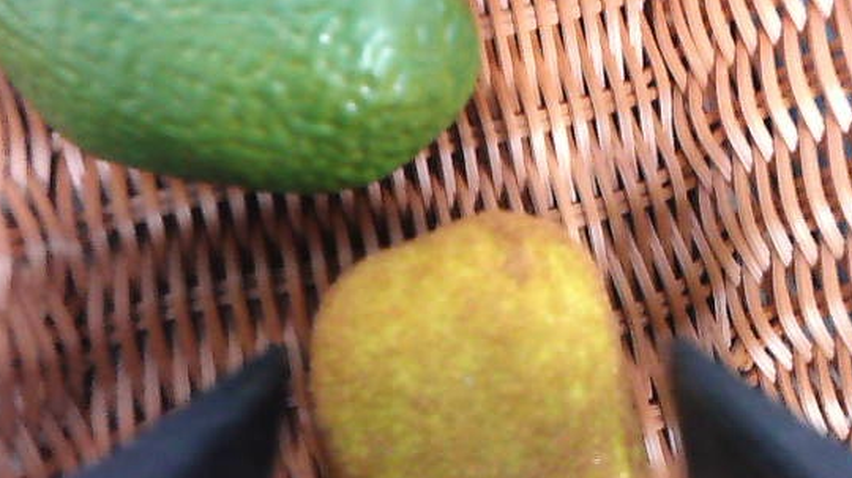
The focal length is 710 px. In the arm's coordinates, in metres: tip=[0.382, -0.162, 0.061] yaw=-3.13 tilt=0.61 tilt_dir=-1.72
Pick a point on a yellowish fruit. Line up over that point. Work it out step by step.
Yellowish fruit: pixel (478, 392)
Where the gripper would land: (486, 360)
Error right in the image ≈ -0.004 m
Error up in the image ≈ -0.004 m
Image right, in the arm's axes = (cos(yaw), sin(yaw)) = (cos(-3.13), sin(-3.13)) = (-1.000, -0.012)
Image up, in the arm's axes = (-sin(yaw), cos(yaw)) = (0.012, -1.000)
Move = error right × image right + error up × image up = -0.004 × (-1.000, -0.012) + (-0.004) × (0.012, -1.000) = (0.004, 0.004) m
Target = tip + move = (0.382, -0.162) + (0.004, 0.004) = (0.386, -0.158) m
Length of the move = √(0.004² + 0.004²) = 0.006 m
Lined up already (within 0.02 m)? 0.006 < 0.02, so yes
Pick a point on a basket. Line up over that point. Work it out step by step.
Basket: pixel (786, 125)
Where the gripper would land: (486, 360)
Error right in the image ≈ 0.060 m
Error up in the image ≈ 0.045 m
Image right, in the arm's axes = (cos(yaw), sin(yaw)) = (cos(-3.13), sin(-3.13)) = (-1.000, -0.012)
Image up, in the arm's axes = (-sin(yaw), cos(yaw)) = (0.012, -1.000)
Move = error right × image right + error up × image up = 0.060 × (-1.000, -0.012) + 0.045 × (0.012, -1.000) = (-0.059, -0.046) m
Target = tip + move = (0.382, -0.162) + (-0.059, -0.046) = (0.323, -0.208) m
Length of the move = √((-0.059)² + (-0.046)²) = 0.075 m
Lined up already (within 0.02 m)? 0.075 ≥ 0.02, so no
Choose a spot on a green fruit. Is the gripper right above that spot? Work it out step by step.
Green fruit: pixel (215, 0)
Where the gripper would land: (486, 360)
Error right in the image ≈ -0.041 m
Error up in the image ≈ 0.049 m
Image right, in the arm's axes = (cos(yaw), sin(yaw)) = (cos(-3.13), sin(-3.13)) = (-1.000, -0.012)
Image up, in the arm's axes = (-sin(yaw), cos(yaw)) = (0.012, -1.000)
Move = error right × image right + error up × image up = -0.041 × (-1.000, -0.012) + 0.049 × (0.012, -1.000) = (0.042, -0.049) m
Target = tip + move = (0.382, -0.162) + (0.042, -0.049) = (0.424, -0.211) m
Length of the move = √(0.042² + (-0.049)²) = 0.065 m
Lined up (within 0.02 m)? 0.065 ≥ 0.02, so no
